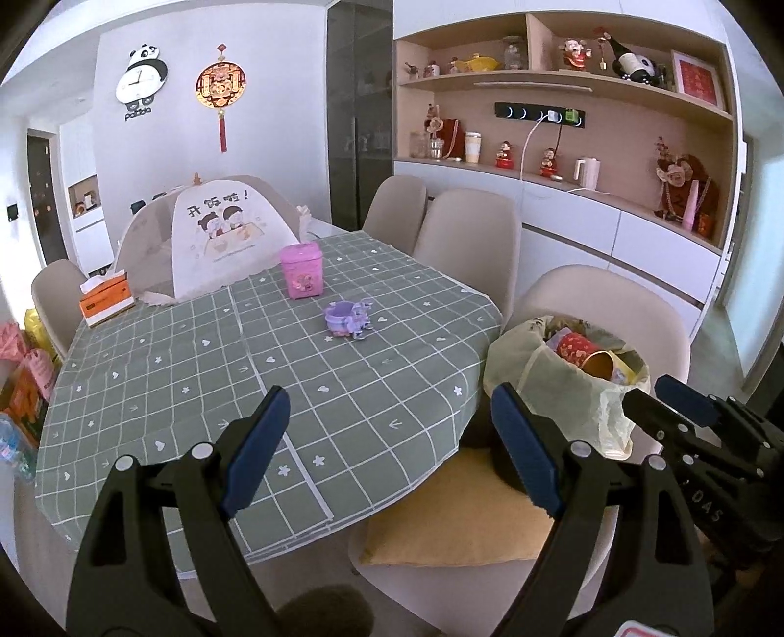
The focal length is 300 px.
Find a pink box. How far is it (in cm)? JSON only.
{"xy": [302, 271], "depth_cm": 54.6}
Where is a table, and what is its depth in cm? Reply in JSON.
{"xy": [147, 373], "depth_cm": 38.1}
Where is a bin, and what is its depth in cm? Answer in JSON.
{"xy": [515, 363], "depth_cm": 39.0}
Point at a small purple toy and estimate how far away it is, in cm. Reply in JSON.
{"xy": [348, 319], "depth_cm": 45.5}
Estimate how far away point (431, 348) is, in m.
0.457
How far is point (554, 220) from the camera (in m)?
0.999
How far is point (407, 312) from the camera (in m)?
0.544
